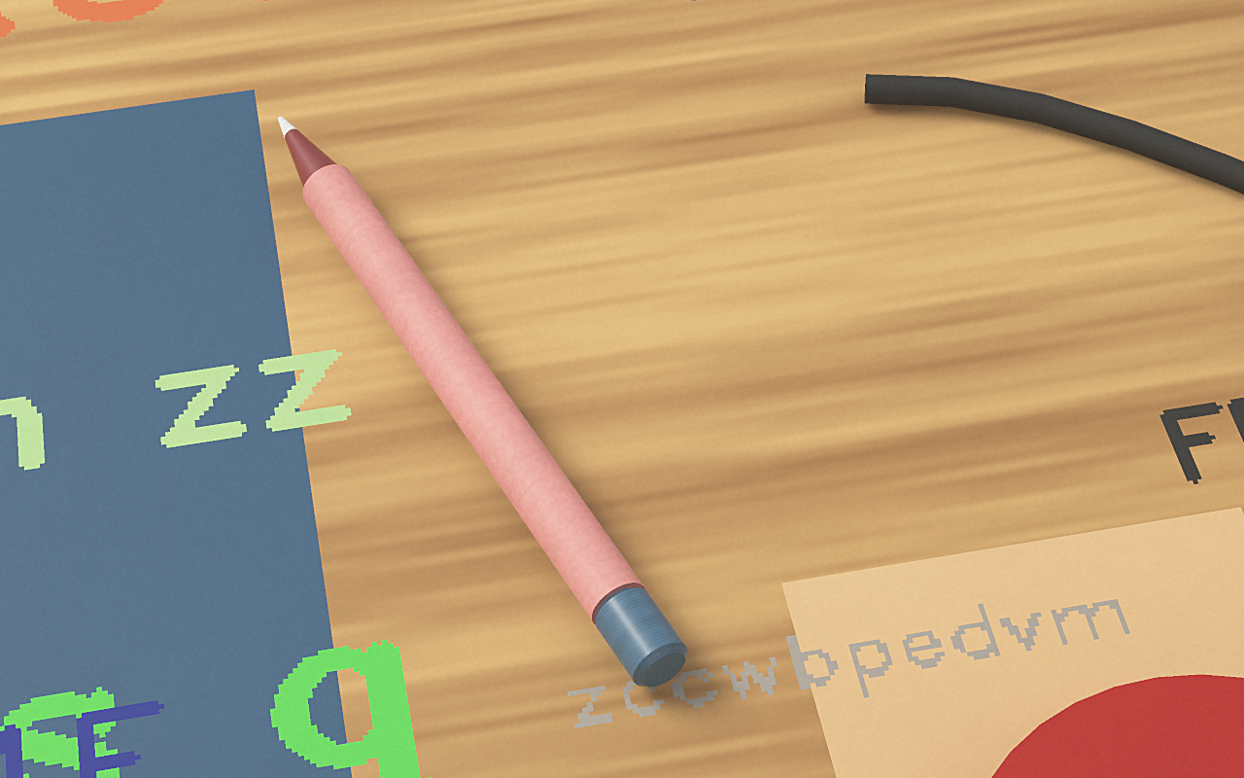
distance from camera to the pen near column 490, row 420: 37.6 cm
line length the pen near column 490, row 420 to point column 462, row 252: 4.3 cm
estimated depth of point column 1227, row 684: 33.3 cm
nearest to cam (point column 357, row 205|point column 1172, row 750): point column 1172, row 750
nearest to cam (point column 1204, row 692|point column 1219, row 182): point column 1204, row 692
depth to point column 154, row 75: 43.7 cm
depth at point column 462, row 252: 41.0 cm
